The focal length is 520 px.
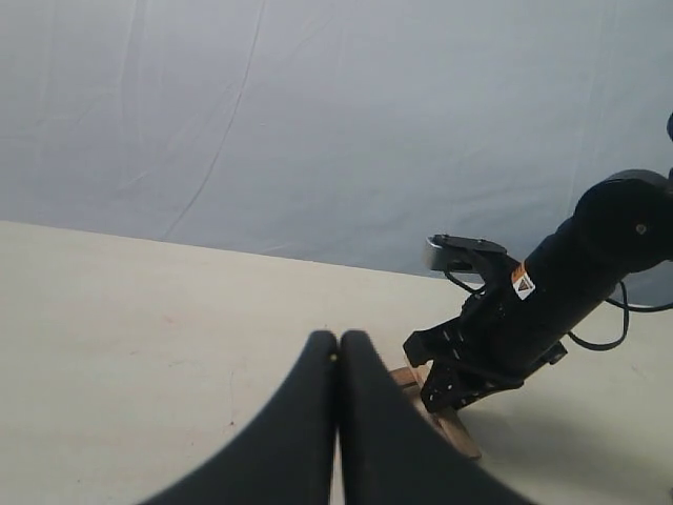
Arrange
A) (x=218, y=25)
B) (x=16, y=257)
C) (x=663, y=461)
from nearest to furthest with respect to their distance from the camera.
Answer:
1. (x=663, y=461)
2. (x=16, y=257)
3. (x=218, y=25)

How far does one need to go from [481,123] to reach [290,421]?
817 millimetres

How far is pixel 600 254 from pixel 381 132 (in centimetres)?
51.7

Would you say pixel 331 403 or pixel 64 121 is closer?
pixel 331 403

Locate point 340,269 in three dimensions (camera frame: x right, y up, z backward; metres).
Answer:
(0.008, -0.056, -0.716)

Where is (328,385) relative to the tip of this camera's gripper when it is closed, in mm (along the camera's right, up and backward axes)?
(-3, 4, 29)

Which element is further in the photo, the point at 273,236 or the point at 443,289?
the point at 273,236

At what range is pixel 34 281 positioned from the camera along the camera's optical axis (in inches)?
21.11

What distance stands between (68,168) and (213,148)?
7.94 inches

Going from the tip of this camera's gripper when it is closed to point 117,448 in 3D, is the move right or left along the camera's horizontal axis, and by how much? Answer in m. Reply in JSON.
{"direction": "left", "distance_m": 0.154}

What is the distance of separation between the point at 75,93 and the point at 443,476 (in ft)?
2.548

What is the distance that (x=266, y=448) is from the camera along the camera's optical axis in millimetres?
71

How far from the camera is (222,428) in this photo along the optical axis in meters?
0.403

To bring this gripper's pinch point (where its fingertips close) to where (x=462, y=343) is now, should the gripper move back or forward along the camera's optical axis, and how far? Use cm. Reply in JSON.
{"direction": "forward", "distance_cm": 28.2}

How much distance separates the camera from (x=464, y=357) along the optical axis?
0.398 m

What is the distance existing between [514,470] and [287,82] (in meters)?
0.571

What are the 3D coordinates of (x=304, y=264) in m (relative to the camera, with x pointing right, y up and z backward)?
(-0.042, -0.049, -0.712)

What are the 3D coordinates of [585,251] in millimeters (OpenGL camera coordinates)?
(161, -15, -335)

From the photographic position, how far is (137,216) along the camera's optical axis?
0.776 meters

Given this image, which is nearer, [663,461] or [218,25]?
[663,461]

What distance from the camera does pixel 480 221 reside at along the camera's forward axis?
892mm

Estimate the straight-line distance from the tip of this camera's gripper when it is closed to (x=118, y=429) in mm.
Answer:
326

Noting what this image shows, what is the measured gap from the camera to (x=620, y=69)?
84.1 centimetres

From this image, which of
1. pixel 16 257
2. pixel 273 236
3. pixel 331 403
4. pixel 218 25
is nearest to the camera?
pixel 331 403

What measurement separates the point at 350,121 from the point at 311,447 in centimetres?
74.8

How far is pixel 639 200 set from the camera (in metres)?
0.311

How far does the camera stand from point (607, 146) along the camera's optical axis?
2.910 feet
